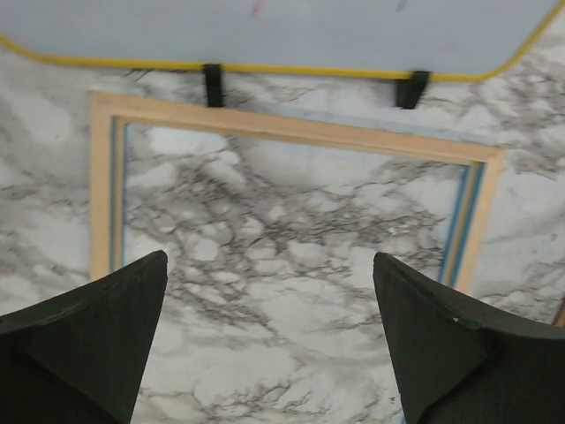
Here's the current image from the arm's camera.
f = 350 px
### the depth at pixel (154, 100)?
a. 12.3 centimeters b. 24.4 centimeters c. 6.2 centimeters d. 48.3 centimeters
b. 24.4 centimeters

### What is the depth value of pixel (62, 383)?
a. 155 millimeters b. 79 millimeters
b. 79 millimeters

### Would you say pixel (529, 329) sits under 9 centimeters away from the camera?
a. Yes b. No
a. Yes

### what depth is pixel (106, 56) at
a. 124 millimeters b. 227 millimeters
b. 227 millimeters

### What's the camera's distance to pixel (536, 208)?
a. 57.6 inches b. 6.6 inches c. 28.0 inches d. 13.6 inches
d. 13.6 inches

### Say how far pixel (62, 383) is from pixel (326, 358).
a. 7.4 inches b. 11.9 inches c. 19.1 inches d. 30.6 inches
b. 11.9 inches

